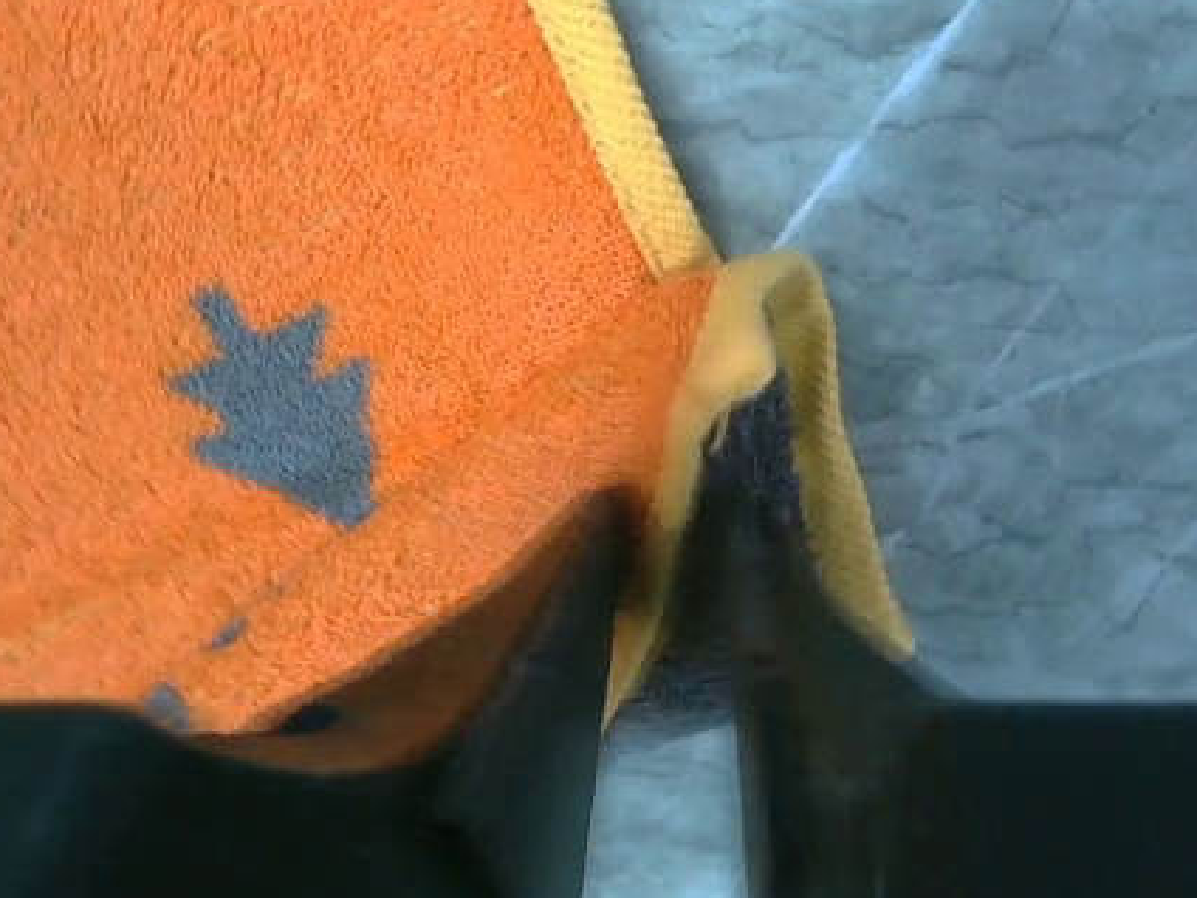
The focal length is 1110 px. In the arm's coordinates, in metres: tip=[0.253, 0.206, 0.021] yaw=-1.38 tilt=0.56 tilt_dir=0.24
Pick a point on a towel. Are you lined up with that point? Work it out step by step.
Towel: pixel (249, 264)
Spot straight below the gripper: (667, 521)
Gap right in the image: about -0.056 m
Gap up in the image: about 0.033 m
Image right, in the arm's axes = (cos(yaw), sin(yaw)) = (cos(-1.38), sin(-1.38)) = (0.190, -0.982)
Image up, in the arm's axes = (-sin(yaw), cos(yaw)) = (0.982, 0.190)
Move = gap right * image right + gap up * image up = -0.056 * (0.190, -0.982) + 0.033 * (0.982, 0.190) = (0.022, 0.061) m
New position = tip + move = (0.253, 0.206) + (0.022, 0.061) = (0.275, 0.267) m
Length of the move = sqrt(0.022^2 + 0.061^2) = 0.065 m
Lined up (within 0.02 m)? 0.065 >= 0.02, so no
